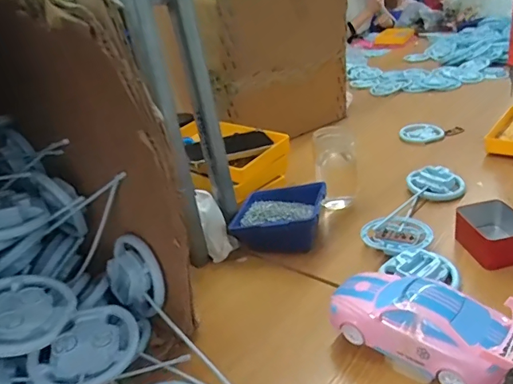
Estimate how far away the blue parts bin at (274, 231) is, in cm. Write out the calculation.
Edge pixels: (228, 224), (318, 224)
Real size ≈ 14.6 cm
Size in pixels = 318 − 228 = 90 px
Focal length ≈ 440 px
Distance = focal length × real size / size in pixels = 440 × 14.6 / 90 = 71.4 cm
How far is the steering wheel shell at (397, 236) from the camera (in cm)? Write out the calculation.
Edge pixels: (361, 239), (433, 232)
Real size ≈ 11.1 cm
Size in pixels = √((433 − 361)² + (239 − 232)²) = 72 px
Distance = focal length × real size / size in pixels = 440 × 11.1 / 72 = 67.8 cm
